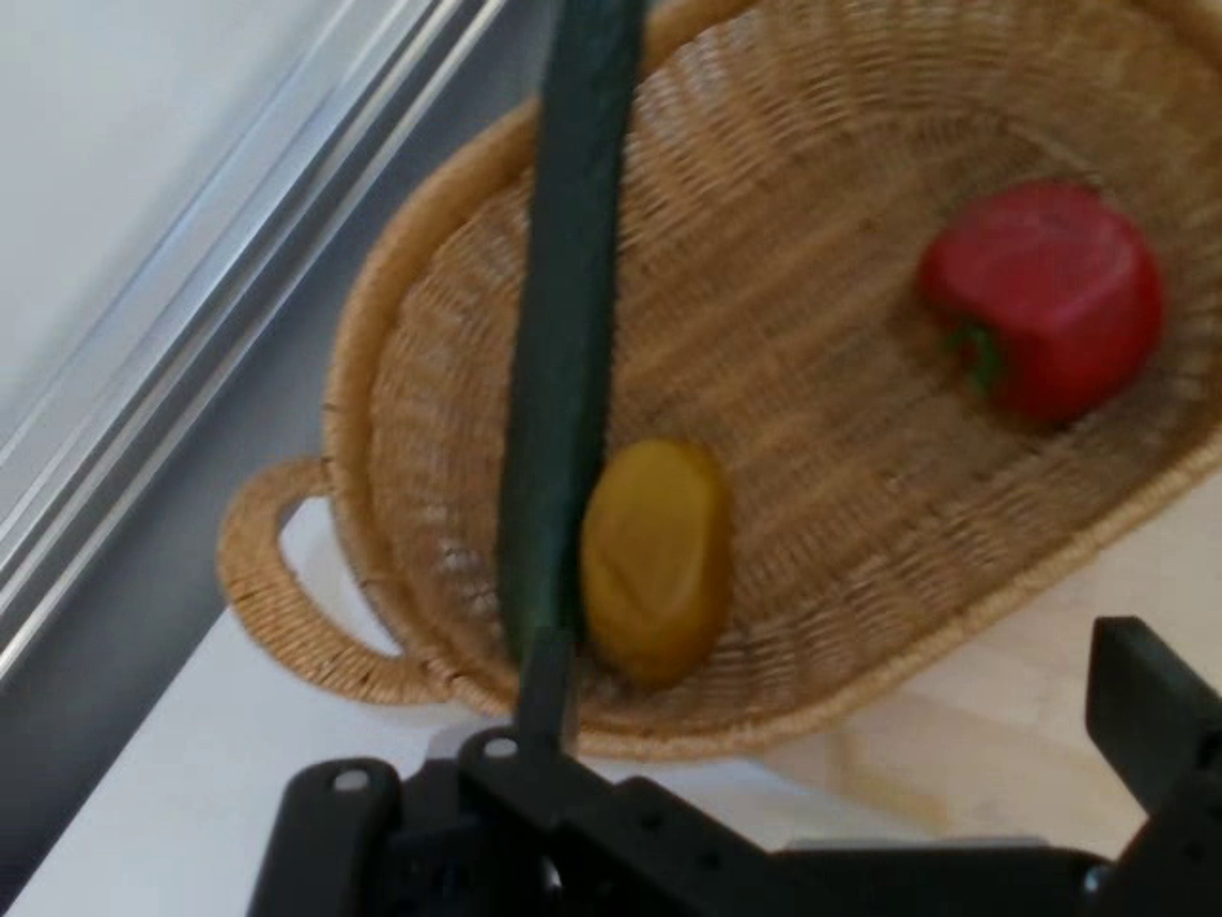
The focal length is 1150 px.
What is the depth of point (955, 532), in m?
0.424
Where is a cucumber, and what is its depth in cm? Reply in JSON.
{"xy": [564, 325], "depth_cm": 43.2}
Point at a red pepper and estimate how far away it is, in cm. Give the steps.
Position in the image: (1049, 295)
Endpoints: (986, 198), (1116, 394)
Size in the image = √((1116 - 986)² + (394 - 198)²) = 235 px
Actual size ≈ 8.0 cm
Depth = focal length × actual size / size in the image = 1150 × 8.0 / 235 = 39.1 cm
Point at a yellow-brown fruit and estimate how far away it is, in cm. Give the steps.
Position in the image: (653, 558)
Endpoints: (657, 438), (657, 690)
Size in the image = 690 - 438 = 252 px
Actual size ≈ 9.0 cm
Depth = focal length × actual size / size in the image = 1150 × 9.0 / 252 = 41.1 cm
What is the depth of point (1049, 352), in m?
0.382
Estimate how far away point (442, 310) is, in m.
0.491
